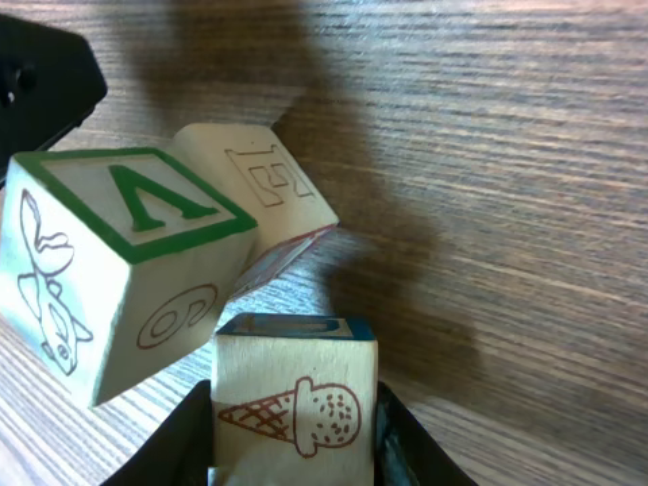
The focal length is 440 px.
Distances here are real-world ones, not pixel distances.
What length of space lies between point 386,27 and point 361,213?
40mm

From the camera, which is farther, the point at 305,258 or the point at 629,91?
the point at 305,258

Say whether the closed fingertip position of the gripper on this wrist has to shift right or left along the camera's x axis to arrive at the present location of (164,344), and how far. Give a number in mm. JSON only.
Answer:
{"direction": "left", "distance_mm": 21}

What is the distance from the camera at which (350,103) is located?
3.89 inches

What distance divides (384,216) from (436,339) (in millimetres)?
30

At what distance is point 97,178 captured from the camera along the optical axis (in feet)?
0.216

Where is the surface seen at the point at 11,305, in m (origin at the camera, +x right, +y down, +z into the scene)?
(-0.052, 0.011, 0.069)

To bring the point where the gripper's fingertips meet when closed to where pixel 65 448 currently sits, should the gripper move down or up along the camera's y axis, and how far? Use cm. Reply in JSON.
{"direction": "down", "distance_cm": 6.7}

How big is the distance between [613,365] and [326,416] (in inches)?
2.15

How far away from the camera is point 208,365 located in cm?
14.0

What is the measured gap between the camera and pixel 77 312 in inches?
2.45

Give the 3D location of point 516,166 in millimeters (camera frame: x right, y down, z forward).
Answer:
(36, -15, 86)

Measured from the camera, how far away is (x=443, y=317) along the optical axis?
3.89 inches

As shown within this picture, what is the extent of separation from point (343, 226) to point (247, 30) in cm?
5.4

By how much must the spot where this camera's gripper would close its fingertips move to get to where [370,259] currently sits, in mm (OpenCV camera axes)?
(18, -31, 10)

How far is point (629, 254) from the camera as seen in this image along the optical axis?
80 mm

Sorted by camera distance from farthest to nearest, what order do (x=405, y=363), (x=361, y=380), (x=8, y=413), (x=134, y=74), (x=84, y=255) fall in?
(x=8, y=413), (x=134, y=74), (x=405, y=363), (x=361, y=380), (x=84, y=255)

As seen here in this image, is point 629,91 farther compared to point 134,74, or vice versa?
point 134,74

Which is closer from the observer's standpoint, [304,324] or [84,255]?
[84,255]

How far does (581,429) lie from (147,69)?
0.141 m

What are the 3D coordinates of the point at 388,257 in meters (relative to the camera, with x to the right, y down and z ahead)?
(0.015, 0.003, 0.102)

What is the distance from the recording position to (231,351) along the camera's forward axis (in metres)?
0.080

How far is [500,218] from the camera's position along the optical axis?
0.089 meters

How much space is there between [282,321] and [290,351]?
0.014 meters

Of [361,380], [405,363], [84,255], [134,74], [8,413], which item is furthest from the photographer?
[8,413]

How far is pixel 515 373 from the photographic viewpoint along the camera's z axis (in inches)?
3.70

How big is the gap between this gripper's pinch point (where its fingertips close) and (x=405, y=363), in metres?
0.029
